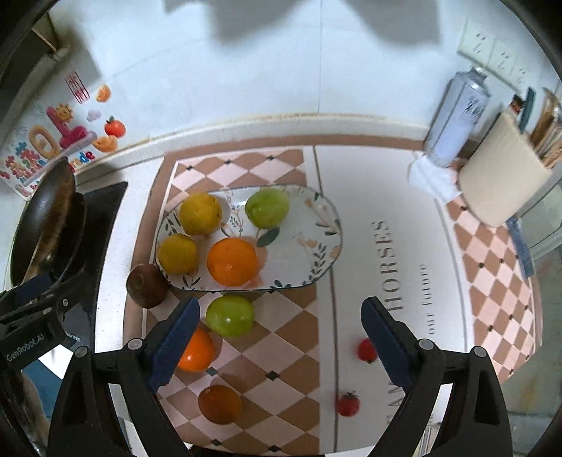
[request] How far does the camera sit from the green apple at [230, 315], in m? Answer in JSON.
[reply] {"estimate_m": 0.229}
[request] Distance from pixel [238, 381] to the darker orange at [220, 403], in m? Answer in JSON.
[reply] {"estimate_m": 0.051}
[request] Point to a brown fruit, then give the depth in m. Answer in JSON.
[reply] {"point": [146, 285], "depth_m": 0.247}
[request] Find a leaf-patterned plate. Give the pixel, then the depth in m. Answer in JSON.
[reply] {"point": [316, 225], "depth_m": 0.306}
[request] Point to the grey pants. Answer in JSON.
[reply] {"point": null}
